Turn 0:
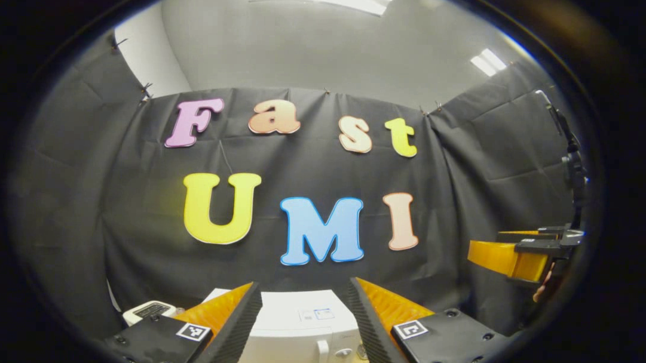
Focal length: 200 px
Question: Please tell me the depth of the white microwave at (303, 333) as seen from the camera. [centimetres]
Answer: From where the picture was taken, the white microwave at (303, 333) is about 30.9 cm away.

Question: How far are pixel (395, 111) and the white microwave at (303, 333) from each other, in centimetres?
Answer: The estimated distance from the white microwave at (303, 333) to pixel (395, 111) is 132.1 cm.

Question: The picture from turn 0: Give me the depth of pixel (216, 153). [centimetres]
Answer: The depth at pixel (216, 153) is 76.4 cm.

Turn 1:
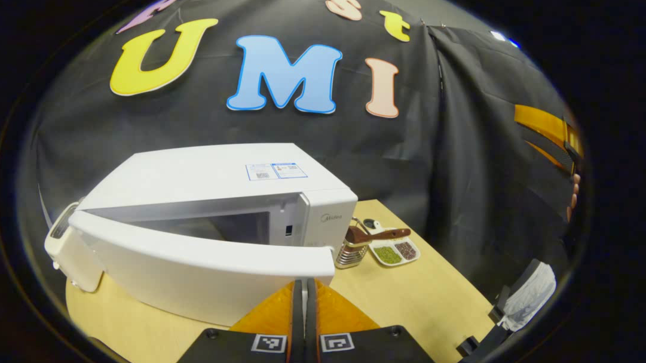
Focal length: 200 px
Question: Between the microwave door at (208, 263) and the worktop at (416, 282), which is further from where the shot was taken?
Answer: Between the worktop at (416, 282) and the microwave door at (208, 263), the greater distance from the camera belongs to the worktop.

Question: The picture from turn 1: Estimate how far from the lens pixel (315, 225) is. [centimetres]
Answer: The depth at pixel (315, 225) is 26.6 cm.

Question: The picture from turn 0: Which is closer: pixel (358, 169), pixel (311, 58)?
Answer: Comparing pixel (358, 169) with pixel (311, 58), the nearer to the camera is pixel (358, 169).

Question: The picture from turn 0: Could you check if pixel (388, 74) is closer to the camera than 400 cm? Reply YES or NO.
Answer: YES

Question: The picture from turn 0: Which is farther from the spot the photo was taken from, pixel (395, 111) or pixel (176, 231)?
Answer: Of pixel (395, 111) and pixel (176, 231), the more distant from the viewpoint is pixel (395, 111).

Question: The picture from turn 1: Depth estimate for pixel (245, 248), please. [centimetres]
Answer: The distance between the lens and pixel (245, 248) is 14.0 cm.

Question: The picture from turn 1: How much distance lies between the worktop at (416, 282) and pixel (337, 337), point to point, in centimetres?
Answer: The real-world distance between the worktop at (416, 282) and pixel (337, 337) is approximately 51.2 cm.

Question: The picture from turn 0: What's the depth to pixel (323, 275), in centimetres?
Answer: Judging by eye, pixel (323, 275) is 70.1 cm from the camera.

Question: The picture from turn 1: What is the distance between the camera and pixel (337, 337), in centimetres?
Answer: In camera coordinates, pixel (337, 337) has a depth of 5.6 cm.

